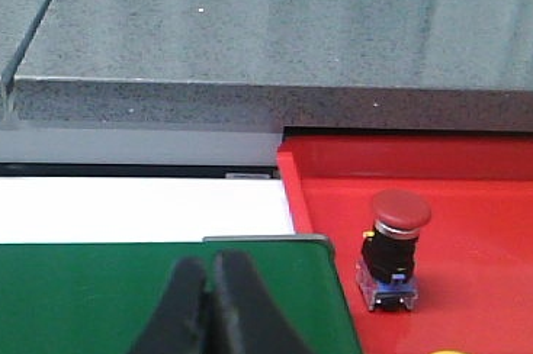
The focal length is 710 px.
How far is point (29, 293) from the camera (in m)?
0.38
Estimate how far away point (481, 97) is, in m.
0.57
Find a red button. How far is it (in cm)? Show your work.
Location: (403, 211)
Edges: (373, 209), (430, 209)
Apparent span = 430 - 373 = 57 px
Real span ~ 3.5 cm
Distance = focal length * real span / apparent span = 710 * 3.5 / 57 = 43.6 cm
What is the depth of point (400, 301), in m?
0.47
